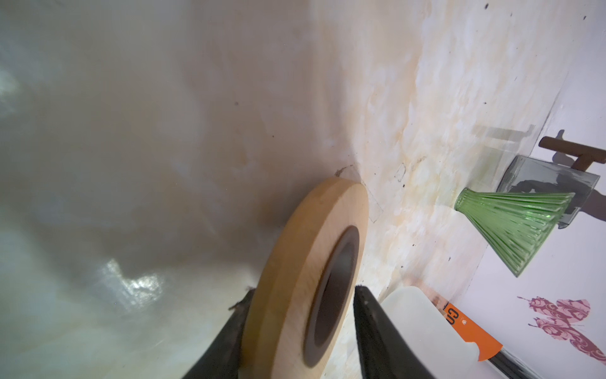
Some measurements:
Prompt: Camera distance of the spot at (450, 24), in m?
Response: ~0.129 m

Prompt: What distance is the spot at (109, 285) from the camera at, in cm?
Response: ~7.3 cm

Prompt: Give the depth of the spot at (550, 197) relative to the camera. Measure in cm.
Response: ~20.8 cm

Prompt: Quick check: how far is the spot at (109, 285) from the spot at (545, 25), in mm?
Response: ~404 mm

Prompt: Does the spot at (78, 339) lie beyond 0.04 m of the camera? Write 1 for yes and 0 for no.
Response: 1

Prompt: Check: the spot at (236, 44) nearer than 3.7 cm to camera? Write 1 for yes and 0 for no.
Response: 0

